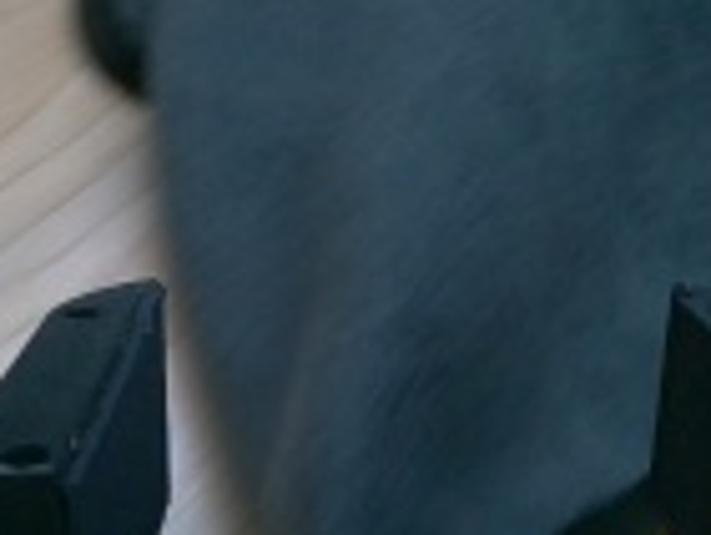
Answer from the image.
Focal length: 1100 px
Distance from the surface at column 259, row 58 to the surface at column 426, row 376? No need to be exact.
It comes to 75 mm.
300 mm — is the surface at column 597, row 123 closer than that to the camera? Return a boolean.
true
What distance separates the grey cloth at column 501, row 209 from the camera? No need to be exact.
186 mm.
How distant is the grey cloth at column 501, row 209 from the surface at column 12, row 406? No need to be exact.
approx 120 mm
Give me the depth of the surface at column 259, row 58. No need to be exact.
Around 206 mm.
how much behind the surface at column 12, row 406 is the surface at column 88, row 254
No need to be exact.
The surface at column 88, row 254 is farther by 118 mm.
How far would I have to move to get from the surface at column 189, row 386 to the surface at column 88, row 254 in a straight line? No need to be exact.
Best guess: 33 mm.
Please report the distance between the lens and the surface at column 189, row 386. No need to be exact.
About 182 mm from the camera.
